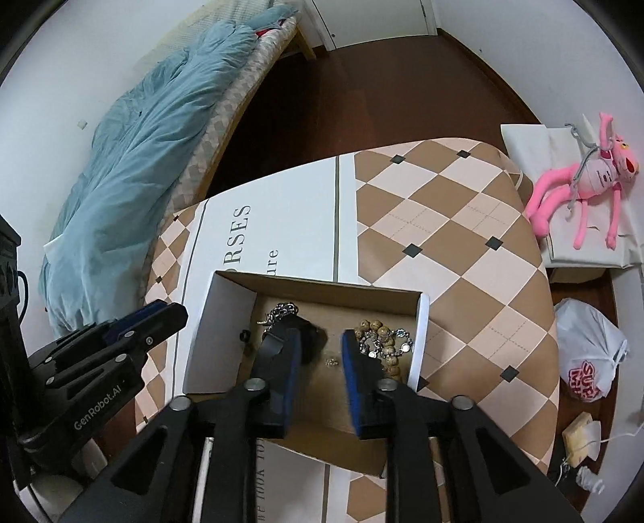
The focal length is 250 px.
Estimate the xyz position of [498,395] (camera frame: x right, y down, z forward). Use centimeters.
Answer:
(14.8, 10.1, 14.7)

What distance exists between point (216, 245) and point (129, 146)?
0.466m

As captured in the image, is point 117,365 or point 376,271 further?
point 376,271

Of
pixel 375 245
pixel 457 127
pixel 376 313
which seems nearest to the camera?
pixel 376 313

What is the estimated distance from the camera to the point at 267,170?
1.036m

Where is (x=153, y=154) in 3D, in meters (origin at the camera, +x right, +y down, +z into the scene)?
(-0.342, -0.246, 0.382)

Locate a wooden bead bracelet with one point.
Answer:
(382, 336)

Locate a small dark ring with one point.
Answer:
(244, 335)

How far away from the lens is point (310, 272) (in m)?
0.253

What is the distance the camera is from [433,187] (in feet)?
0.766

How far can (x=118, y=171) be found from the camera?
1.138ft

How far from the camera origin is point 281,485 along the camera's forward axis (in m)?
0.182

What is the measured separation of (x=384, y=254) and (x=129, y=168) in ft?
1.630

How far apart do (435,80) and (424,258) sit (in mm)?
1314

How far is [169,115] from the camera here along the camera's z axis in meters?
0.418

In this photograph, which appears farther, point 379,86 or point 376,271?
point 379,86

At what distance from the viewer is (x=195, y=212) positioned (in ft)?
1.231

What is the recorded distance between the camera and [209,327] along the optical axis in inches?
8.03

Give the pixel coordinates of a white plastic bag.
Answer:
(588,362)

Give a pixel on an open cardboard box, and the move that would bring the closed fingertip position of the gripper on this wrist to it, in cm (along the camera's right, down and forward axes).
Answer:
(322, 288), offset (0.1, -2.6, 4.9)

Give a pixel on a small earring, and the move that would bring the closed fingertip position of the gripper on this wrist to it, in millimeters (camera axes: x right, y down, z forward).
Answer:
(331, 362), offset (9, 43, 84)

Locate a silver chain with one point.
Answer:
(284,310)

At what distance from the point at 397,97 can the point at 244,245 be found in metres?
1.133
